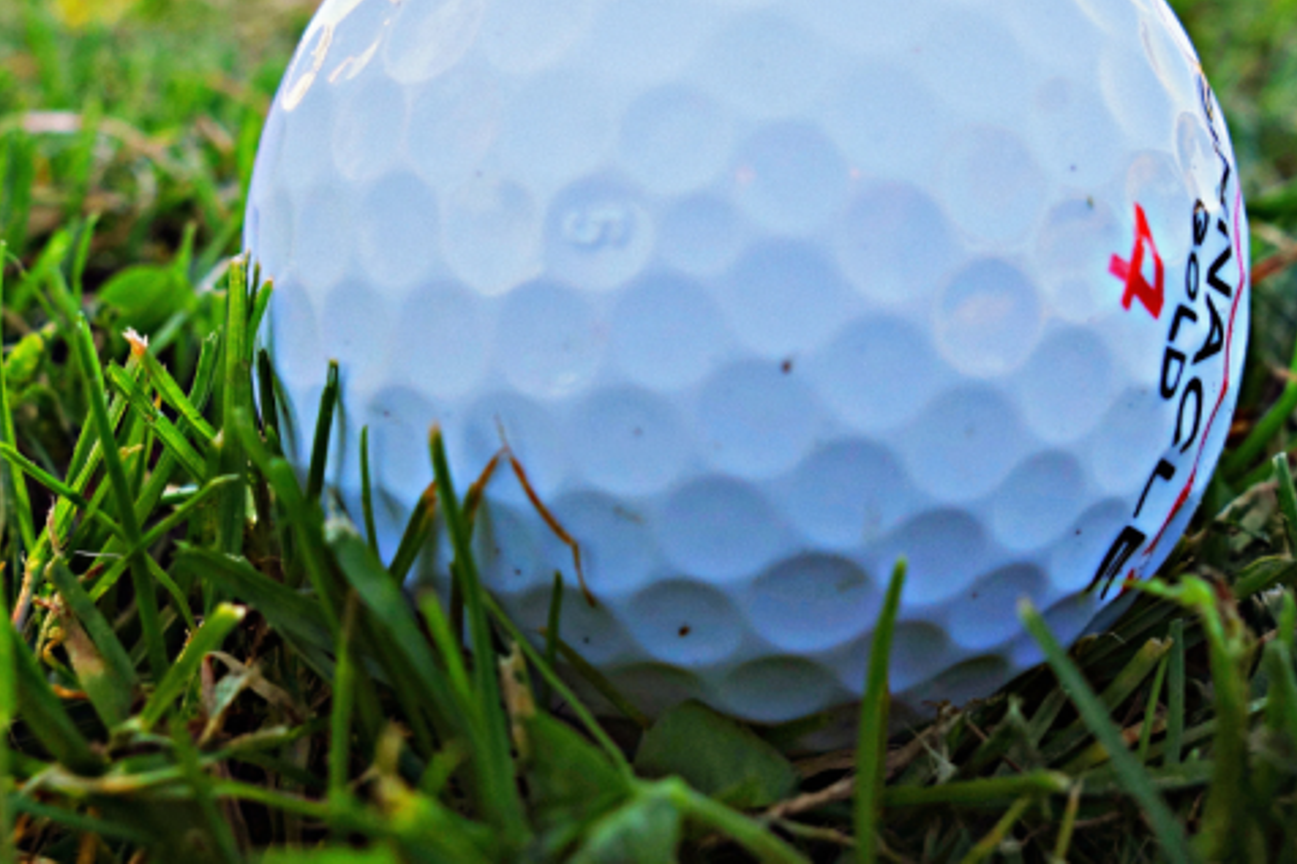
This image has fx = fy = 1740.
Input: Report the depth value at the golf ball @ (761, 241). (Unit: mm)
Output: 73
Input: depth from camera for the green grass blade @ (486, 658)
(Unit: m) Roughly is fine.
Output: 0.07
